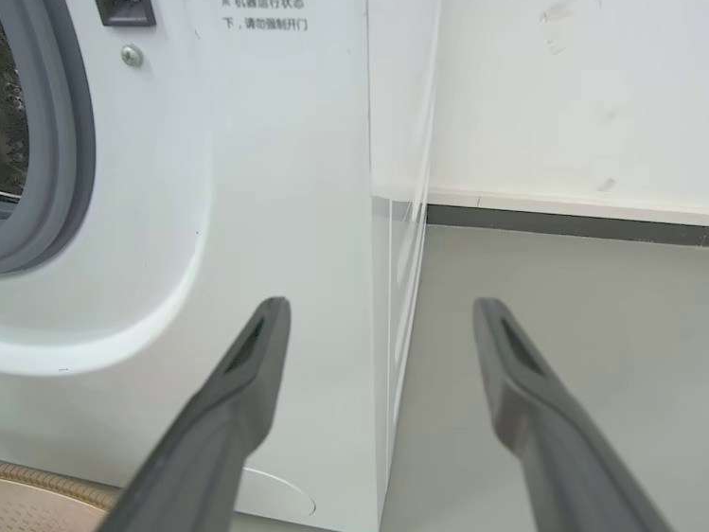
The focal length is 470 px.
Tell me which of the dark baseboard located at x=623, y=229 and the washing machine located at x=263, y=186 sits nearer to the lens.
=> the washing machine
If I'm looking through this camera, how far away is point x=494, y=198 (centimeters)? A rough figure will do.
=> about 84 cm
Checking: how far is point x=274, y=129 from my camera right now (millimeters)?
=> about 185 mm
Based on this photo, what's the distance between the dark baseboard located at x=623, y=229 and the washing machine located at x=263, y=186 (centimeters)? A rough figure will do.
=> about 80 cm
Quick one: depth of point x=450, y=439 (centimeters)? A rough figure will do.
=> about 55 cm
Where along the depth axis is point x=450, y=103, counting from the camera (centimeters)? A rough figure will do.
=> about 76 cm
